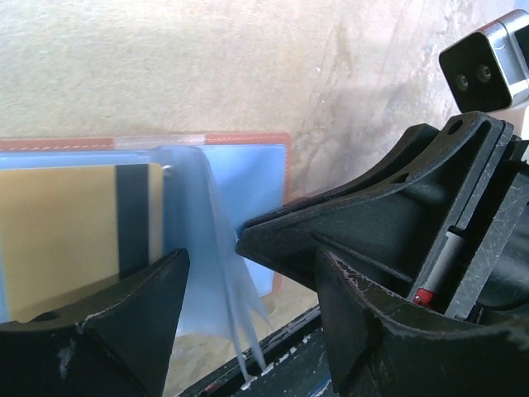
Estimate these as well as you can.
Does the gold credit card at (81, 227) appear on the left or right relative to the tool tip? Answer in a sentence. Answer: Relative to the end effector, the gold credit card at (81, 227) falls on the left.
